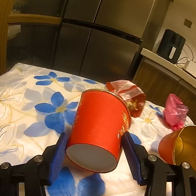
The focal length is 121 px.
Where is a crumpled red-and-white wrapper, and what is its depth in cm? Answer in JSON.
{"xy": [127, 95], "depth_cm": 24.6}
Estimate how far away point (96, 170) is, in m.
0.114
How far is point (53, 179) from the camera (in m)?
0.065
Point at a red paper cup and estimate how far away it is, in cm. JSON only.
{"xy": [99, 128], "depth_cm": 10.7}
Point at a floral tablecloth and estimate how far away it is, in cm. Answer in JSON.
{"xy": [4, 119], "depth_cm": 15.8}
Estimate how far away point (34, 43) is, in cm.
88.8
